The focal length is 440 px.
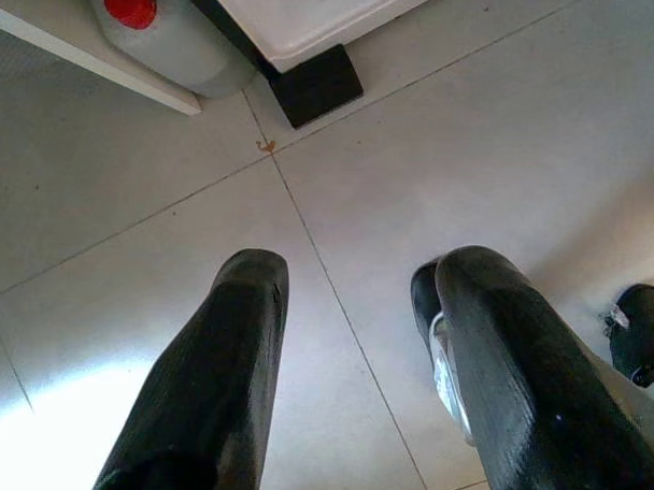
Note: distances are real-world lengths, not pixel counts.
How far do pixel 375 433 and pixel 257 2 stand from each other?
0.602m

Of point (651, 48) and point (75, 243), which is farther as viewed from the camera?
point (75, 243)

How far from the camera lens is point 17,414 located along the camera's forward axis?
77.6 centimetres

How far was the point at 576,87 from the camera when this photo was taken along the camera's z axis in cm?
57.4

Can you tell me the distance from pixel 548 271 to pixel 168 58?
1.816 ft

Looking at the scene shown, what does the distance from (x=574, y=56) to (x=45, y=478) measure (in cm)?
108.3

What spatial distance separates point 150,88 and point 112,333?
415 mm

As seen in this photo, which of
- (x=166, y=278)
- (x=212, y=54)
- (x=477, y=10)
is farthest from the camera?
(x=166, y=278)

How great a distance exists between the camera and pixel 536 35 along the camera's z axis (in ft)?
1.888

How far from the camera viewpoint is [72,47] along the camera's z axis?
16.11 inches

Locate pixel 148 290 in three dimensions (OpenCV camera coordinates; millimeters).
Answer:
(-284, 73, 702)

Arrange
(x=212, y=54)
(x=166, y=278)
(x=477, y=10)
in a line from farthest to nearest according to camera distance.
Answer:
(x=166, y=278)
(x=477, y=10)
(x=212, y=54)

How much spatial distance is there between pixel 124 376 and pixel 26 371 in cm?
19.0

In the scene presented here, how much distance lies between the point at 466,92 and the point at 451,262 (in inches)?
22.41

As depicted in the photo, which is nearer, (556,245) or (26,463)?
(556,245)

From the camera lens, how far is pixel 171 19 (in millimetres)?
425

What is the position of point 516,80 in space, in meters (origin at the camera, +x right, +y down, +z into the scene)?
(0.259, -0.225, 0.584)

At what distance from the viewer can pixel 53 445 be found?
2.521 ft

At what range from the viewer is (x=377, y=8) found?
1.723 ft

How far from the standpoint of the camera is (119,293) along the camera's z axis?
713mm

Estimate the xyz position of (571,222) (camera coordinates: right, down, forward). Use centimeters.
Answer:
(33.7, -3.0, 58.8)

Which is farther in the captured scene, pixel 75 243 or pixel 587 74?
pixel 75 243

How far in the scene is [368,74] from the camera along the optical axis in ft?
2.001
